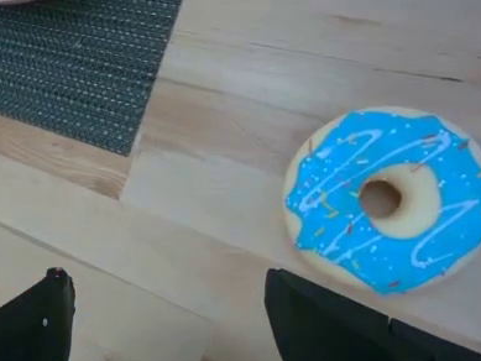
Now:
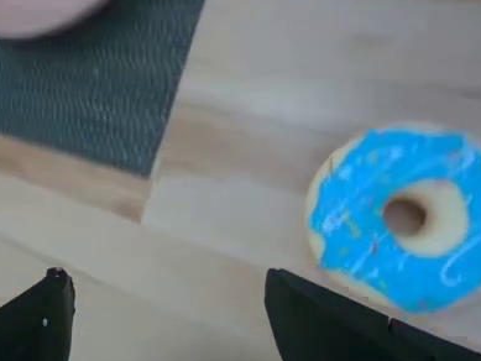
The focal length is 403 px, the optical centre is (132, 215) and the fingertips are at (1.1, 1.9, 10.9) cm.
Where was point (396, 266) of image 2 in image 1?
[369, 247]
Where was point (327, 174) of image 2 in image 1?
[306, 155]
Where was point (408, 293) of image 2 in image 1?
[380, 274]
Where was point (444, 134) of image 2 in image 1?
[423, 117]
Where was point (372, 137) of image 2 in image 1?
[353, 119]
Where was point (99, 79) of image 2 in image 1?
[81, 52]
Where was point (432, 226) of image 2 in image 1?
[406, 208]
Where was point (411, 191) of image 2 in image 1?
[387, 173]
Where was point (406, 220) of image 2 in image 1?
[381, 202]
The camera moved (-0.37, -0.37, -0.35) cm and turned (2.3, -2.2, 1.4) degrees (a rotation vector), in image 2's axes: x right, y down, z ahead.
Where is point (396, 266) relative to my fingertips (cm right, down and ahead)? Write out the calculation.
Same point in image 1: (369, 247)
Lens distortion: small
With the camera's turn undone = (369, 247) rotated by (-2.3, 2.2, -1.4) degrees = (392, 258)
Disparity in y = 258 − 266 = -8 px, too small to triangulate
Depth by eye ≈ 17.0 cm
Right of the camera = (x − centre x) × depth / focal length = (396 − 132) × 17.0 / 403 = 11.1 cm
Down from the camera = (y − centre y) × depth / focal length = (266 − 215) × 17.0 / 403 = 2.2 cm
From the fingertips = (right, down, depth) − fingertips = (11.1, 2.2, 17.0) − (1.1, 1.9, 10.9) = (10.0, 0.3, 6.1) cm
If I closed now, would that point be between the fingertips? no
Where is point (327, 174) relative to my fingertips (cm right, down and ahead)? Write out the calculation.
Same point in image 1: (306, 155)
Lens distortion: small
With the camera's turn undone = (306, 155) rotated by (-2.3, 2.2, -1.4) degrees = (322, 166)
Disparity in y = 166 − 174 = -8 px, too small to triangulate
Depth by eye ≈ 18.5 cm
Right of the camera = (x − centre x) × depth / focal length = (327 − 132) × 18.5 / 403 = 9.0 cm
Down from the camera = (y − centre y) × depth / focal length = (174 − 215) × 18.5 / 403 = -1.9 cm
From the fingertips = (right, down, depth) − fingertips = (9.0, -1.9, 18.5) − (1.1, 1.9, 10.9) = (7.9, -3.8, 7.6) cm
If I closed now, would that point be between the fingertips? no
